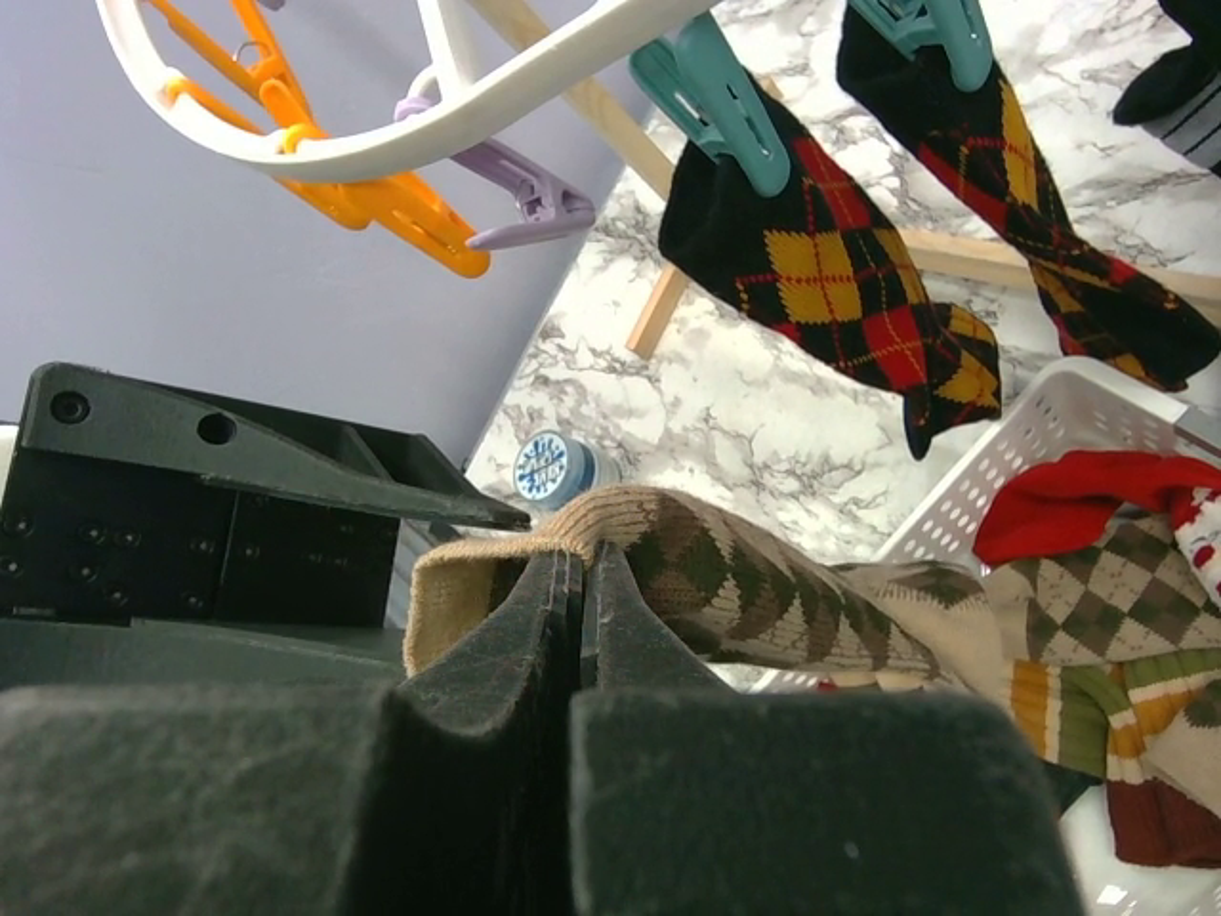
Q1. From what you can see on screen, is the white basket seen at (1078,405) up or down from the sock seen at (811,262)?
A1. Down.

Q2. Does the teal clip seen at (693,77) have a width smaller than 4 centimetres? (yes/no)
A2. Yes.

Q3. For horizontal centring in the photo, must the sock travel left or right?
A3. Left.

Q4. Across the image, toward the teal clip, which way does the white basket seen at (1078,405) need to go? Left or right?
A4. Left.

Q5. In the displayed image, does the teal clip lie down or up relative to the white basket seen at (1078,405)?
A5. Up.

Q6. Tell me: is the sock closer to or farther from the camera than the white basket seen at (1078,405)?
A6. Closer.

